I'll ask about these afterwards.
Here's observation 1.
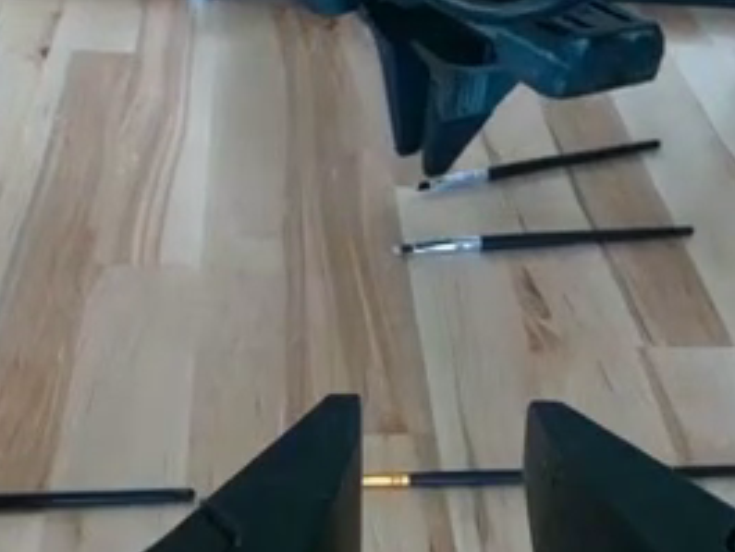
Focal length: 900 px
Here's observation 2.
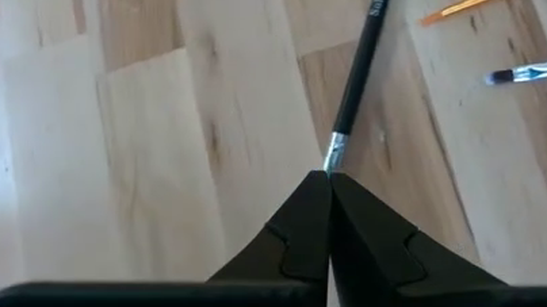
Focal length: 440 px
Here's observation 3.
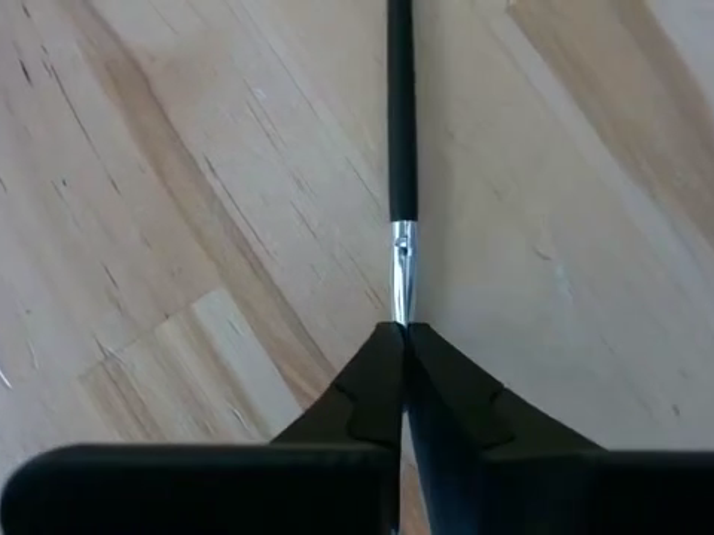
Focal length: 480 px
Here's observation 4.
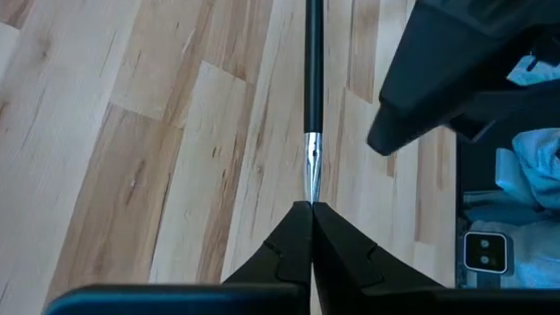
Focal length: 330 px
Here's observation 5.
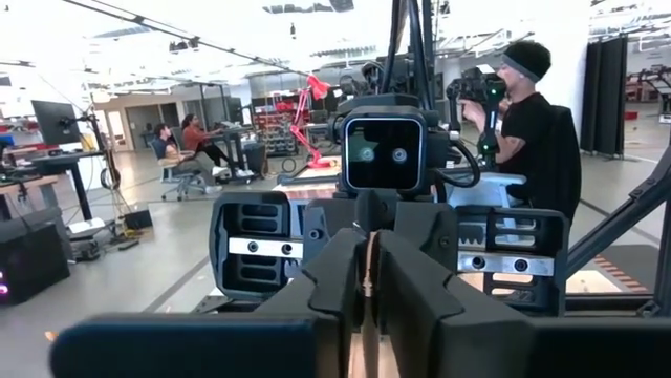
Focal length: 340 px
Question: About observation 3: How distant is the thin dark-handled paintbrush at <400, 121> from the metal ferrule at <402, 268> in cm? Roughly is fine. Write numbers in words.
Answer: three centimetres

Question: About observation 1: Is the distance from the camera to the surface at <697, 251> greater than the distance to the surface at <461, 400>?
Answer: yes

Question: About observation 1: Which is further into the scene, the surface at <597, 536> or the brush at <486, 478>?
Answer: the brush at <486, 478>

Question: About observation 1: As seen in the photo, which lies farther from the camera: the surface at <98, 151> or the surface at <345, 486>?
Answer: the surface at <98, 151>

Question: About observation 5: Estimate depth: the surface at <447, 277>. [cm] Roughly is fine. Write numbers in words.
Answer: seven centimetres

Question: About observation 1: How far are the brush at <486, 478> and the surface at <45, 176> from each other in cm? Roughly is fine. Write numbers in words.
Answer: twenty-four centimetres

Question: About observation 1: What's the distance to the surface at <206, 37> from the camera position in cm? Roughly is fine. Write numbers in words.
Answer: fifty-one centimetres

